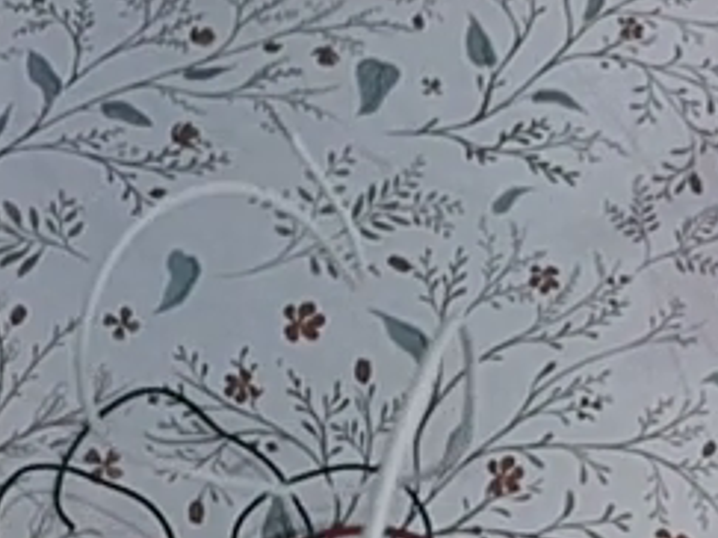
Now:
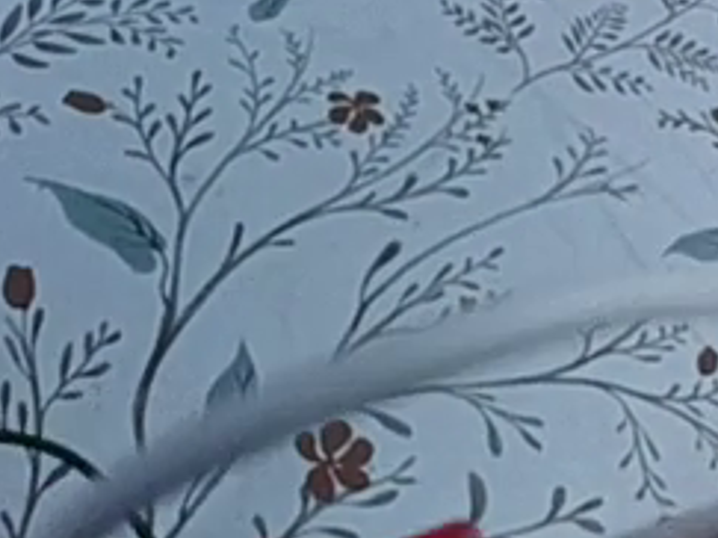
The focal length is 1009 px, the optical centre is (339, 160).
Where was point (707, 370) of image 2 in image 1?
[707, 454]
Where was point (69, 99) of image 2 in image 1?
[390, 260]
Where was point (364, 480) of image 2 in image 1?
[517, 487]
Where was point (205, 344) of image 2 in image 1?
[450, 410]
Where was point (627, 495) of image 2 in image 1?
[645, 514]
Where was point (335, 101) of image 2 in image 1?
[533, 272]
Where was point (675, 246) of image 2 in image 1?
[709, 378]
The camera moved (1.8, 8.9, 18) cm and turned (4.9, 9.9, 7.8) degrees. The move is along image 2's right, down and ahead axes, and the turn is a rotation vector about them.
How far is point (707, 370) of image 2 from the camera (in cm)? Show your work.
Same point in image 1: (707, 454)
Lens distortion: too large to triangulate
Depth by eye ≈ 21.2 cm
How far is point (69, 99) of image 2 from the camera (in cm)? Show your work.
Same point in image 1: (390, 260)
Lens distortion: small
With the camera's turn undone = (390, 260) rotated by (-4.9, -9.9, -7.8) degrees = (234, 353)
Parallax in y = 353 - 99 = 254 px
Pixels from centre = 353 - 160 = 193 px
Depth = (focal length · move down - pixels from centre · move ahead) / parallax = (1009 · 8.9 - 193 · 18) / 254 = (8980.1 - 3474) / 254 = 5506.1 / 254 = 21.7 cm
